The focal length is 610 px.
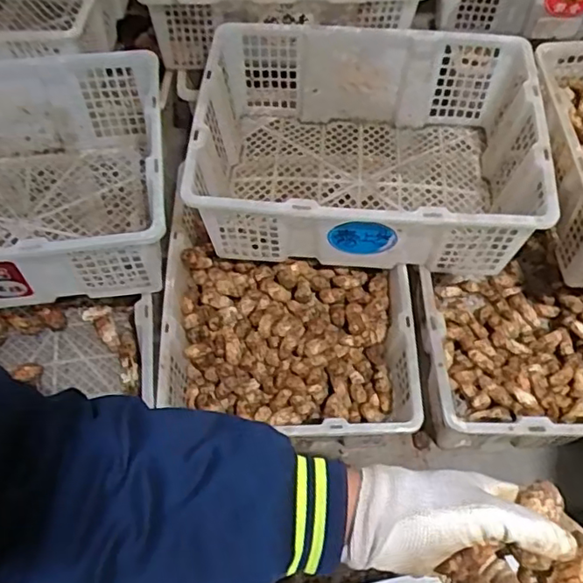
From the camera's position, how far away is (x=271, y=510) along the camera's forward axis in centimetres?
37.1

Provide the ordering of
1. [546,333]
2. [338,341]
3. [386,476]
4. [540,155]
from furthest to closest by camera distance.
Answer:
[546,333] > [338,341] > [540,155] > [386,476]

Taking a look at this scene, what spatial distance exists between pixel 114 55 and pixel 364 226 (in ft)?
1.538

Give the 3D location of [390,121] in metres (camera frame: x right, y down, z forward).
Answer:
(0.176, -0.302, 1.090)

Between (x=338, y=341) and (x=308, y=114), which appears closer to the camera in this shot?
(x=338, y=341)

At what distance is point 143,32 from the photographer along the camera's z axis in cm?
137.0

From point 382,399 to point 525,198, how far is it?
1.181ft

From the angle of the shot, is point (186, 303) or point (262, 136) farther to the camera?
point (262, 136)

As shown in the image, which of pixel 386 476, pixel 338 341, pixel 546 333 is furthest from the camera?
pixel 546 333

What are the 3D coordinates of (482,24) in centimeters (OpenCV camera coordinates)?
(37.2, -51.9, 119.4)

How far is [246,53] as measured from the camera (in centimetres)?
102.2

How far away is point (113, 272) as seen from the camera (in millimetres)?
856

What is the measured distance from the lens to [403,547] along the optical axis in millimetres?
382

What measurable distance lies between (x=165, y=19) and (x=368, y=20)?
0.358m

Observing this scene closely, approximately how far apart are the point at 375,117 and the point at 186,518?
34.69 inches

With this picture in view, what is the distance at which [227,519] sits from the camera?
365 mm

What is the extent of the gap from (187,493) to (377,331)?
24.64 inches

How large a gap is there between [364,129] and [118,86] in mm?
423

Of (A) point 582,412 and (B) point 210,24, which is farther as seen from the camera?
(B) point 210,24

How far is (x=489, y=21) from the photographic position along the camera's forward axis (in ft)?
3.908

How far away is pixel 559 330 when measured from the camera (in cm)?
102.0

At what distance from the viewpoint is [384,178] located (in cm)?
101.8

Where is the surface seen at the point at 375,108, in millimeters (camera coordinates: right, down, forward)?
(147, -323, 1082)
